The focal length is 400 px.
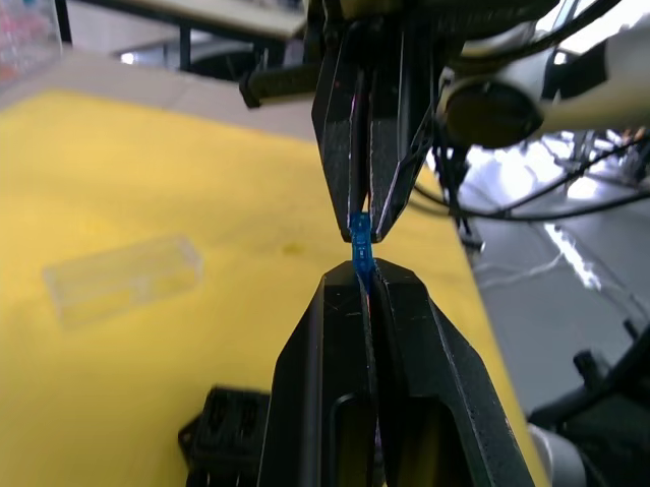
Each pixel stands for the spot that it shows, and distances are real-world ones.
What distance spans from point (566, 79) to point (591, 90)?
1.8 centimetres

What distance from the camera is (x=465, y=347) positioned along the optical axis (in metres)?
0.068

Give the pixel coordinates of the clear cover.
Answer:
[120,278]

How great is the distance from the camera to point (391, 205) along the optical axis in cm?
9.3

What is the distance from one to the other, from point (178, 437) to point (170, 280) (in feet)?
0.365

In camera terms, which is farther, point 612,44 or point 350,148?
point 612,44

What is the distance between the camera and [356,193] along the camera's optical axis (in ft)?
0.314

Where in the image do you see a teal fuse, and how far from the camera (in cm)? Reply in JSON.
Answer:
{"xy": [359, 243], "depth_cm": 9.0}

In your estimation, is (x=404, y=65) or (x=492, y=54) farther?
(x=492, y=54)

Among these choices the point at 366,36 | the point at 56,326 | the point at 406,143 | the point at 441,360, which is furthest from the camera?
the point at 56,326

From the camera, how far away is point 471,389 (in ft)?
0.198

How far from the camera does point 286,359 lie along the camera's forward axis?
0.065m

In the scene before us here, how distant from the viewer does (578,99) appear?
266 mm

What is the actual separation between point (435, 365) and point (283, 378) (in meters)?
0.024

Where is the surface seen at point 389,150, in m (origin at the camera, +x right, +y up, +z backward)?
(0.015, 0.022, -0.094)

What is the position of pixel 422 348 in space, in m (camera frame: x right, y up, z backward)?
(0.016, -0.017, -0.064)

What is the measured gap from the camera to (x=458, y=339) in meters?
0.069

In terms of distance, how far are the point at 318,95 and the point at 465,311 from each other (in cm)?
25.9

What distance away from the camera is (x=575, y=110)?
0.269 m
